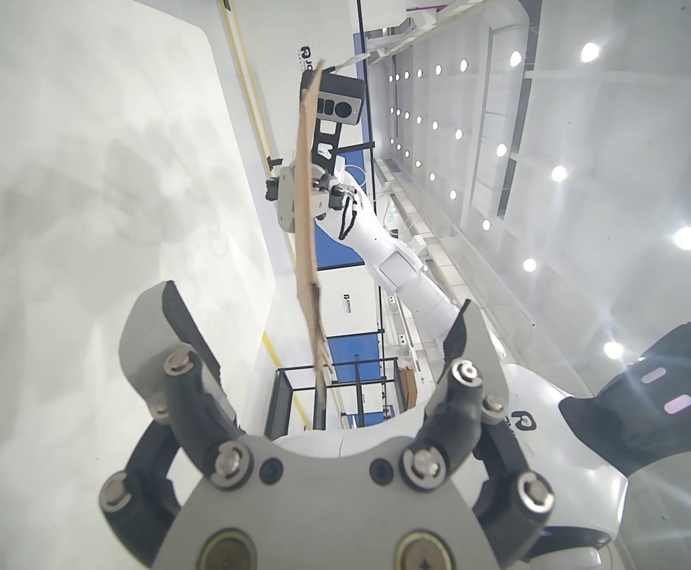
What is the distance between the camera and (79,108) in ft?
0.68

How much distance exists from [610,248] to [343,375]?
11.948 ft

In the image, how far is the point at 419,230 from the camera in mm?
6407

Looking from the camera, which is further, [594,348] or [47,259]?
[594,348]

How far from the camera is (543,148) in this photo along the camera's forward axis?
3.39 meters

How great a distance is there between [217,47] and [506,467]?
2851 millimetres

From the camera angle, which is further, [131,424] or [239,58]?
[239,58]

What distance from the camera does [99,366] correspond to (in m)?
0.21

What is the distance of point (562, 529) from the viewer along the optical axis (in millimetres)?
300

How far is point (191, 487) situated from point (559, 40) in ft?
16.78

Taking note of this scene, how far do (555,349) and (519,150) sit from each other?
10.201 ft

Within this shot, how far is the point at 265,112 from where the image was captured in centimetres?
266.3

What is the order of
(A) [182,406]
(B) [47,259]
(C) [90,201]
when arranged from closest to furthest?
1. (A) [182,406]
2. (B) [47,259]
3. (C) [90,201]

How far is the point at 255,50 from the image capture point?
7.641ft

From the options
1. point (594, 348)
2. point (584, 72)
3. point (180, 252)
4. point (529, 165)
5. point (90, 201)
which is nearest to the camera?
point (90, 201)

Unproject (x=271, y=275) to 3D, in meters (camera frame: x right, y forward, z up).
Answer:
(-0.171, 0.750, 0.042)

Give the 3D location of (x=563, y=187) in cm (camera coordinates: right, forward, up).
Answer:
(307.4, 320.9, 134.9)

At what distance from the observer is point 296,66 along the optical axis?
2.40m

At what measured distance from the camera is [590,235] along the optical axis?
298.1 centimetres

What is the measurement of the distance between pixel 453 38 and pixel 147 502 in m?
6.97

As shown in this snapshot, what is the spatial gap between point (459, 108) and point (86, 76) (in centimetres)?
634.3

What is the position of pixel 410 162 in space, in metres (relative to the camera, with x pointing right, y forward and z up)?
(2.144, 6.846, 3.421)

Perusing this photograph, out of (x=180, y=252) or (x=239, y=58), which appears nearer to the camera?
(x=180, y=252)
